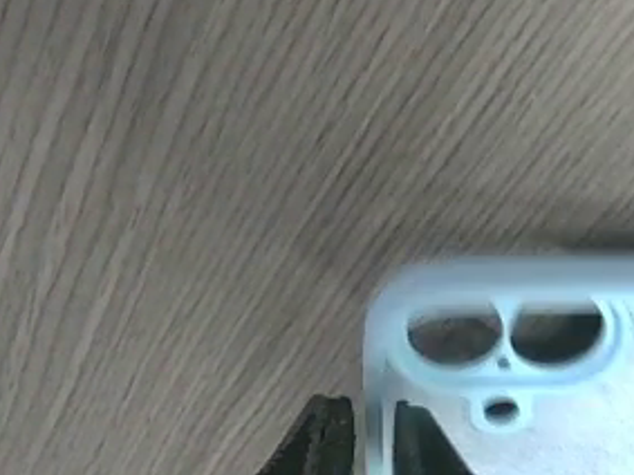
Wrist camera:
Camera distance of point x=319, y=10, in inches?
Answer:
5.6
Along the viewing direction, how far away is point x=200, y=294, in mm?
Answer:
173
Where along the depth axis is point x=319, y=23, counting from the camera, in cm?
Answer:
14.3
